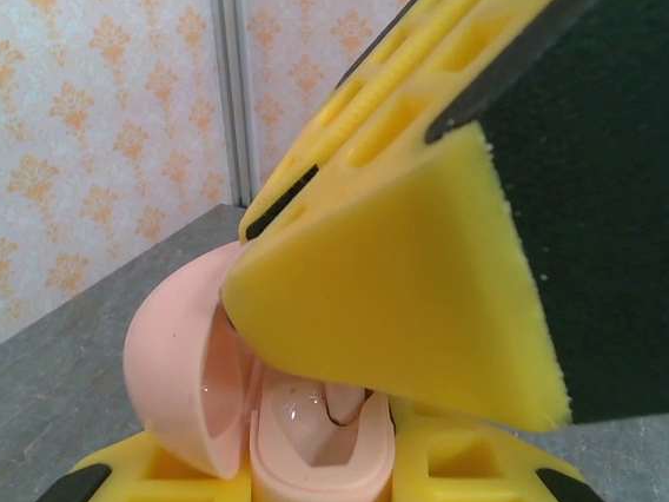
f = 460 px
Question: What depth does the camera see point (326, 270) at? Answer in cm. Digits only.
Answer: 4.8

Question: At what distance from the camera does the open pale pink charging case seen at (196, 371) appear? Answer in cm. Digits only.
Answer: 5.3

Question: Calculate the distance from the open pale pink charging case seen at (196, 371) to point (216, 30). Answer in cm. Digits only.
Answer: 74.2

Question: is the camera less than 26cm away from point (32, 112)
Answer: No.

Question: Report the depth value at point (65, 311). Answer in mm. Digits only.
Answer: 549

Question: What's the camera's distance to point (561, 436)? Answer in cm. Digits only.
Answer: 41.6

